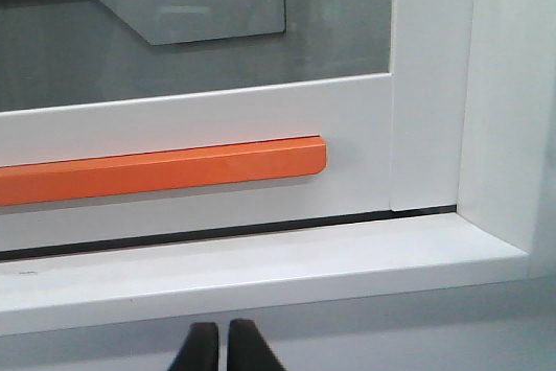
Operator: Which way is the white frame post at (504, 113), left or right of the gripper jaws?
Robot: right
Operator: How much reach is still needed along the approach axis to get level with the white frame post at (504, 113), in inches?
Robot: 9.8 in
